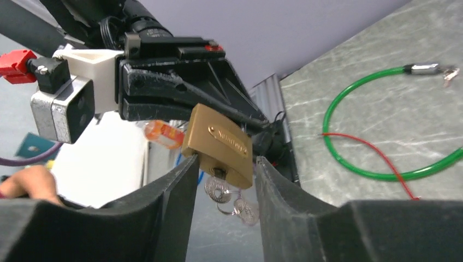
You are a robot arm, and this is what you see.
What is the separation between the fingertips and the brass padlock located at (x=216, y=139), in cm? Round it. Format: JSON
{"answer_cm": 2}
